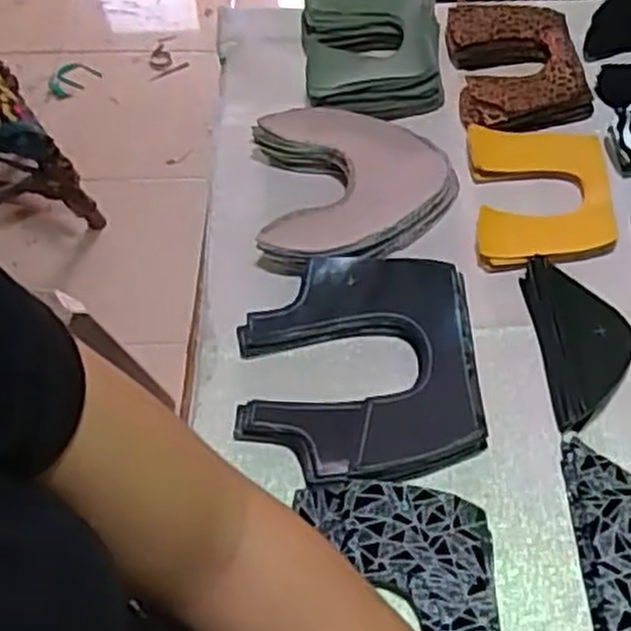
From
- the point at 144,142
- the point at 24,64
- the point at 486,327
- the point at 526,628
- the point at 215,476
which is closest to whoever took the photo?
the point at 215,476

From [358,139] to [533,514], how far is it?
371 millimetres

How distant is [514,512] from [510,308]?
176 mm

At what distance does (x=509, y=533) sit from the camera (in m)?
0.594

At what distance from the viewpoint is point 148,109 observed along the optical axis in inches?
75.29

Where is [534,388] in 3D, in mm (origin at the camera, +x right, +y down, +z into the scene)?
(178, 59, 645)

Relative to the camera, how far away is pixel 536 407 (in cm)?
63.7

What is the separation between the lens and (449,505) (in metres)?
0.577

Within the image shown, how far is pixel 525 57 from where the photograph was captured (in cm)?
83.1

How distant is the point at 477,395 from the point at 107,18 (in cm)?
199.6

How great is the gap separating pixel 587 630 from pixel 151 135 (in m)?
1.564

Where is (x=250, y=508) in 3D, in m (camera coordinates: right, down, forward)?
(-0.028, 0.087, 0.385)

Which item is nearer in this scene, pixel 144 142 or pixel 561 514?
pixel 561 514

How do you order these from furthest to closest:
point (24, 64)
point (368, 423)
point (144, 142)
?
point (24, 64) → point (144, 142) → point (368, 423)

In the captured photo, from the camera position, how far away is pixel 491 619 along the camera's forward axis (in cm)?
53.3

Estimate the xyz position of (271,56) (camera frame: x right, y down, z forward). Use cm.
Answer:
(-4.7, -28.1, 86.9)

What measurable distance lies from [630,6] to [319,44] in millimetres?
352

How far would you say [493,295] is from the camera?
70.5 centimetres

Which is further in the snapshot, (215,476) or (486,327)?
(486,327)

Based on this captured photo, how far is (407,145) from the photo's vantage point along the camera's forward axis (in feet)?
2.442

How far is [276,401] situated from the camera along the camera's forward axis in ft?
2.119

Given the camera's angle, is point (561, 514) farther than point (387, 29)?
No

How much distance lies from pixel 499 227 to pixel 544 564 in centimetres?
28.4
